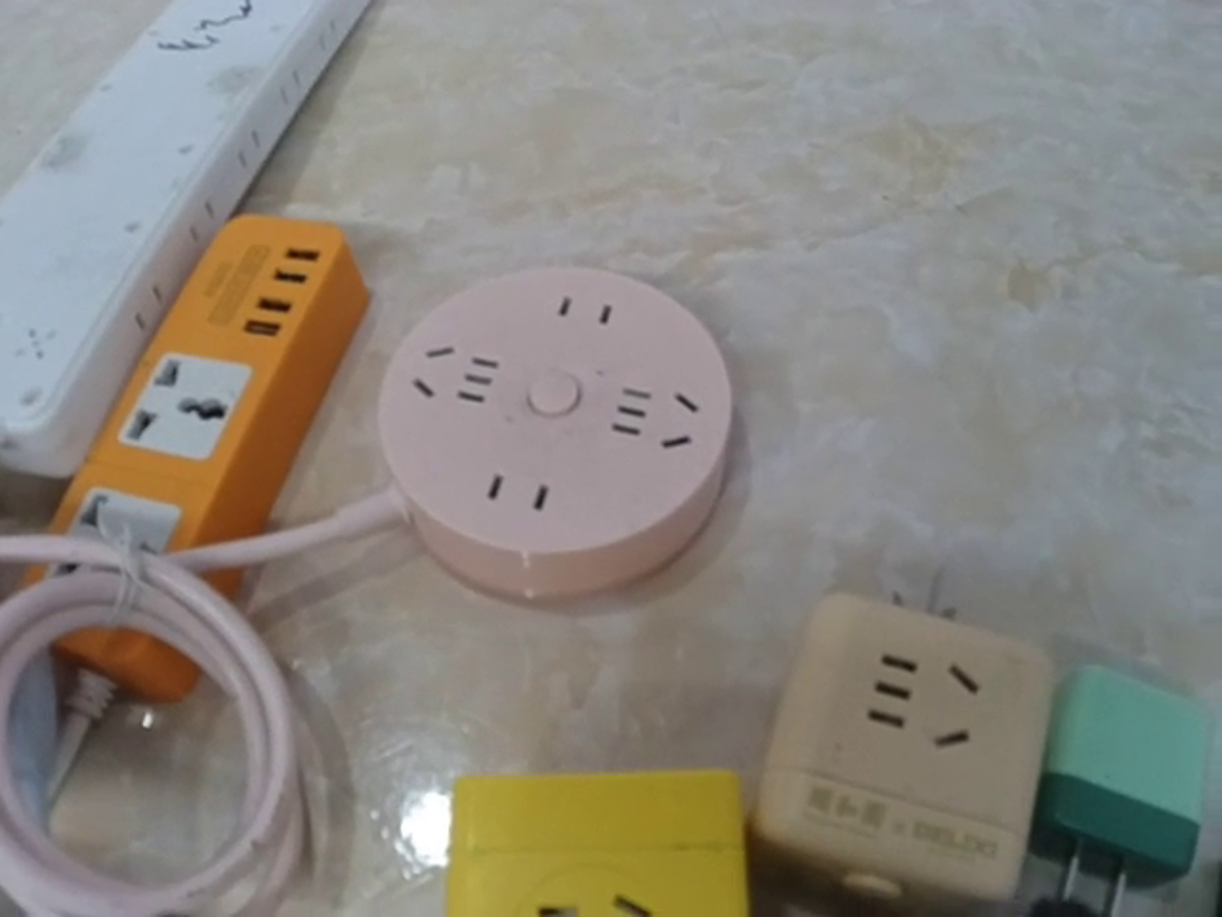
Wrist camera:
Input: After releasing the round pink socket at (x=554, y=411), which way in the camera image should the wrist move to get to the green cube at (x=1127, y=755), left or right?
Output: right
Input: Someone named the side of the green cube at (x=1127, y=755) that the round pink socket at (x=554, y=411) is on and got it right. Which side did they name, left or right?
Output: left
